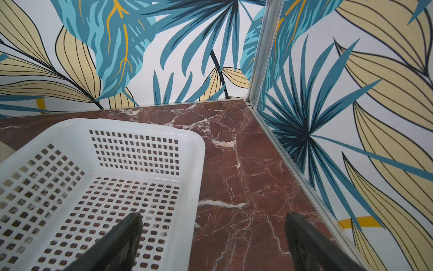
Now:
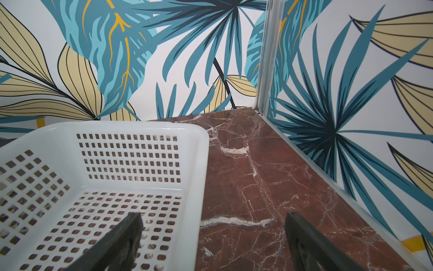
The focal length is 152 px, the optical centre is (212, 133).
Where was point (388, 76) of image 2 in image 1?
[351, 100]
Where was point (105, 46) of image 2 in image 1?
[103, 31]
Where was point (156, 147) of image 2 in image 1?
[160, 146]
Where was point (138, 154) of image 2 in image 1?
[143, 151]
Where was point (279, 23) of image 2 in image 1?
[277, 21]
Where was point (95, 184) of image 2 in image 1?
[106, 171]
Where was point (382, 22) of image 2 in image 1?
[355, 54]
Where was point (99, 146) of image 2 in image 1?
[110, 141]
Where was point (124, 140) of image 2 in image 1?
[132, 139]
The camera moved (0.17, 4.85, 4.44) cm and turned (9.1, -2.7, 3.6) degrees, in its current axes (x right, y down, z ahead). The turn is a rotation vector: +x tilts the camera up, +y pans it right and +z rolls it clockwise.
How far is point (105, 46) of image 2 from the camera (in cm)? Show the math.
In image 1: (103, 31)
Lens distortion: small, but non-square pixels can throw off triangulation
Depth by eye ≈ 38.7 cm
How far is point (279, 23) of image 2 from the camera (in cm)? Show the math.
In image 1: (277, 21)
Lens distortion: small, but non-square pixels can throw off triangulation
Depth by eye ≈ 42.2 cm
